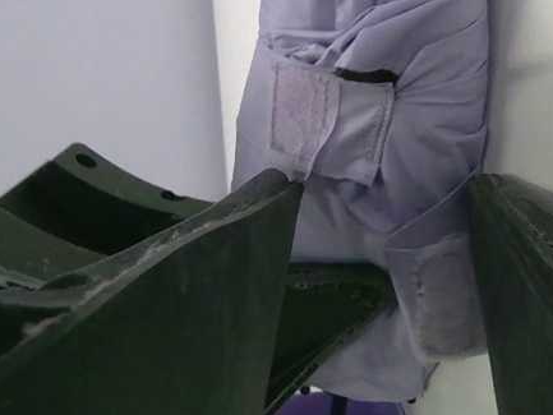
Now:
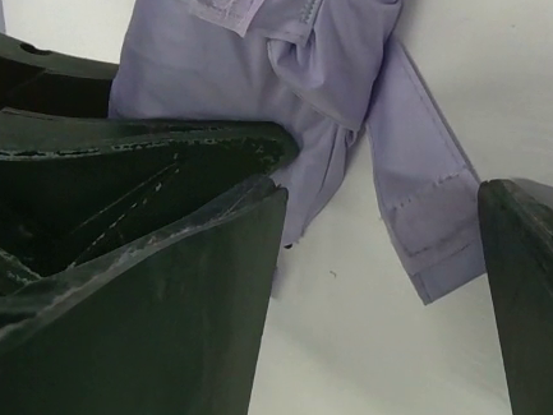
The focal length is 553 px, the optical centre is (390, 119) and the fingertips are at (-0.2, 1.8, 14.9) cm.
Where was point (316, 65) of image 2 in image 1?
[389, 206]
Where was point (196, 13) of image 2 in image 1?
[271, 159]
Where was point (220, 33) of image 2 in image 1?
[297, 177]
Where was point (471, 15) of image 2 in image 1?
out of view
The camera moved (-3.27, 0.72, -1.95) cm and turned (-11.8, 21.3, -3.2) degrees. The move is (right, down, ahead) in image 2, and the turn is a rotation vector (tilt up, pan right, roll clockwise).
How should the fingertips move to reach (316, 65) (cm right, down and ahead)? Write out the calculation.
In image 1: (389, 206)
Lens distortion: small
Corrected for the turn = (389, 206) rotated by (11.8, -21.3, 3.2) degrees = (172, 86)
Disparity in x = 172 - 316 = -144 px
Pixels from centre = 172 - 390 = -218 px
Depth = (focal length × move right - pixels from centre × move ahead) / disparity = (553 × (-3.27) - (-218) × (-1.95)) / (-144) = (-1808.31 - 425.1) / (-144) = -2233.41 / (-144) = 15.5 cm
Right of the camera = (x - centre x) × depth / focal length = (316 - 390) × 15.5 / 553 = -2.1 cm
Down from the camera = (y - centre y) × depth / focal length = (65 - 119) × 15.5 / 553 = -1.5 cm
From the fingertips = (right, down, depth) - fingertips = (-2.1, -1.5, 15.5) - (-0.2, 1.8, 14.9) = (-1.9, -3.3, 0.6) cm
Would the fingertips close on that exact spot? no
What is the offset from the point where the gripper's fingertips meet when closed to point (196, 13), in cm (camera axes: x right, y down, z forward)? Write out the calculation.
In image 1: (271, 159)
Lens distortion: small
Corrected for the turn = (271, 159) rotated by (11.8, -21.3, 3.2) degrees = (23, 26)
Disparity in x = 23 - 196 = -173 px
Pixels from centre = 23 - 390 = -367 px
Depth = (focal length × move right - pixels from centre × move ahead) / disparity = (553 × (-3.27) - (-367) × (-1.95)) / (-173) = (-1808.31 - 715.65) / (-173) = -2523.96 / (-173) = 14.6 cm
Right of the camera = (x - centre x) × depth / focal length = (196 - 390) × 14.6 / 553 = -5.1 cm
Down from the camera = (y - centre y) × depth / focal length = (13 - 119) × 14.6 / 553 = -2.8 cm
From the fingertips = (right, down, depth) - fingertips = (-5.1, -2.8, 14.6) - (-0.2, 1.8, 14.9) = (-4.9, -4.6, -0.3) cm
Would the fingertips close on that exact spot? no
